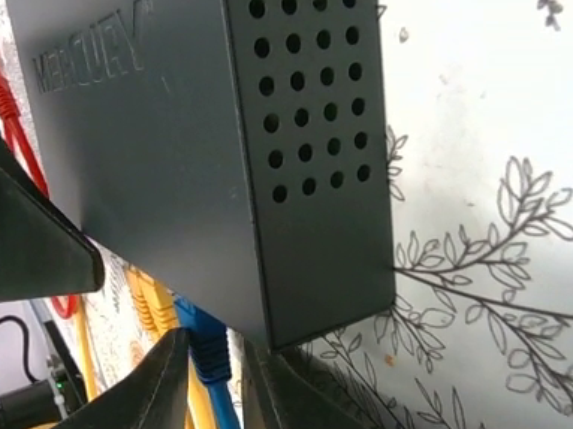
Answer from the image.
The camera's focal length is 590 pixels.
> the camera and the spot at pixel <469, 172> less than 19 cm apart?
Yes
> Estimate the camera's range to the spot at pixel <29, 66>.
~18.9 cm
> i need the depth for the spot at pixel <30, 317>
~64.1 cm
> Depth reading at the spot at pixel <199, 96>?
~8.8 cm
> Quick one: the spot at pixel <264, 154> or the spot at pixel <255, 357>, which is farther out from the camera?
The spot at pixel <255, 357>
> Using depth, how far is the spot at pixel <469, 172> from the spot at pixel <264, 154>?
~2.7 cm
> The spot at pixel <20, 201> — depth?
~18.4 cm
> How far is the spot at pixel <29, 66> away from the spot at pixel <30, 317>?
~52.5 cm
